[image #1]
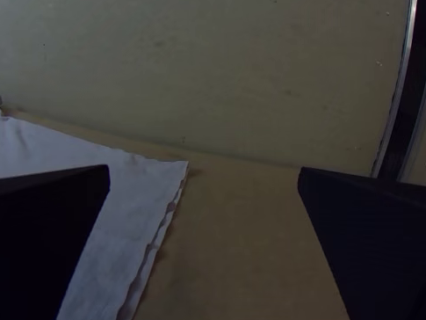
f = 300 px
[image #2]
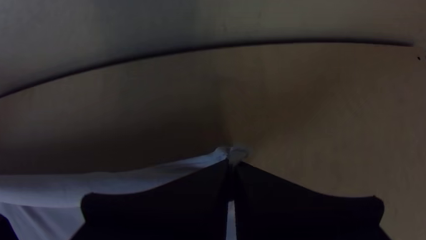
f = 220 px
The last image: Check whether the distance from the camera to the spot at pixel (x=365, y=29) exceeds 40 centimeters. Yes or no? no
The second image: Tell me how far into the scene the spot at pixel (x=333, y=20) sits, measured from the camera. The spot at pixel (x=333, y=20) sits about 19.1 centimeters away.
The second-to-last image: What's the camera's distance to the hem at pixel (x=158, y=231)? Roughly 32.2 centimeters from the viewpoint.
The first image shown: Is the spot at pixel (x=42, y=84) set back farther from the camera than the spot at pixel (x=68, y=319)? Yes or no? yes
